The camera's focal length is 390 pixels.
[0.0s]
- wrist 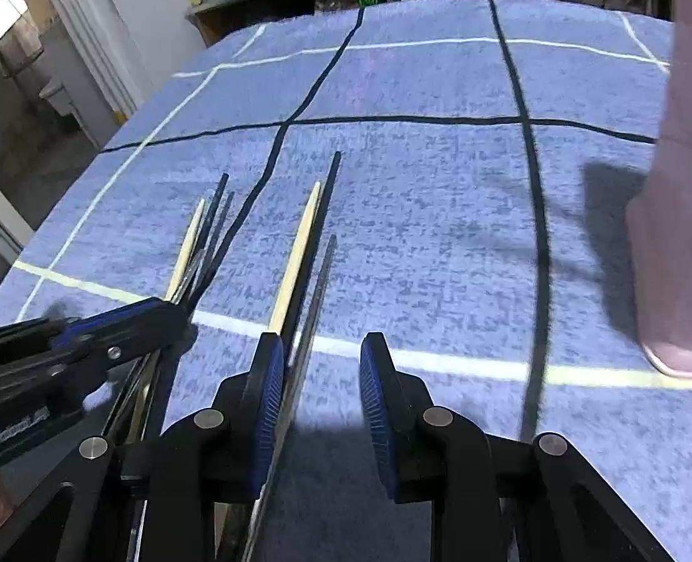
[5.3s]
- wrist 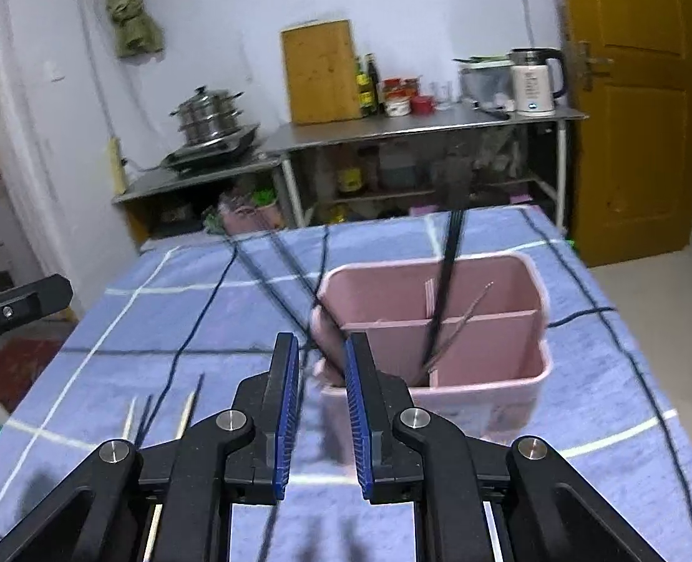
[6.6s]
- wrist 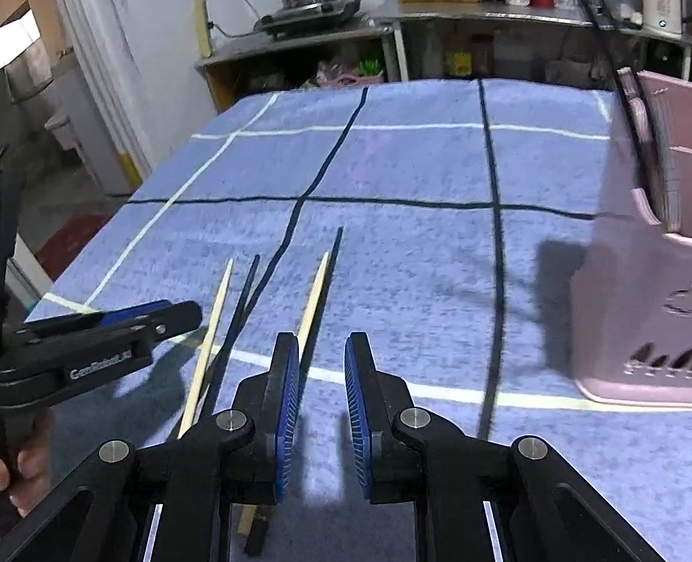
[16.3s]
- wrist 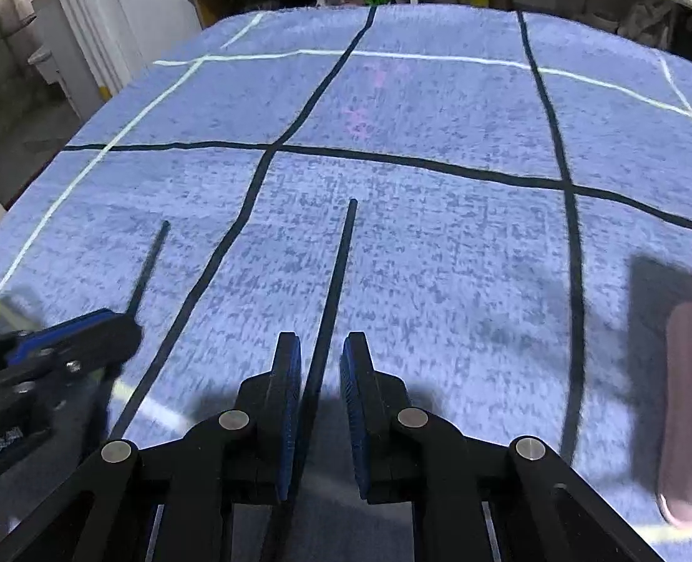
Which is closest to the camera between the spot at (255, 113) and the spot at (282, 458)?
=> The spot at (282, 458).
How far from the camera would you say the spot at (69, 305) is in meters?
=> Around 0.168 m.
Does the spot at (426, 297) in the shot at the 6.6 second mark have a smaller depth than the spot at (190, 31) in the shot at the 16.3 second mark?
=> Yes.
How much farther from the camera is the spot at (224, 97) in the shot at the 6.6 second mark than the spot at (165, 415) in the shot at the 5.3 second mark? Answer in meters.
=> 0.960 m.
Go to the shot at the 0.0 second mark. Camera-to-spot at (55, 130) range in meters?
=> Around 2.488 m.
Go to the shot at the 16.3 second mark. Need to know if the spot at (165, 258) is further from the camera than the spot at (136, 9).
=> No.
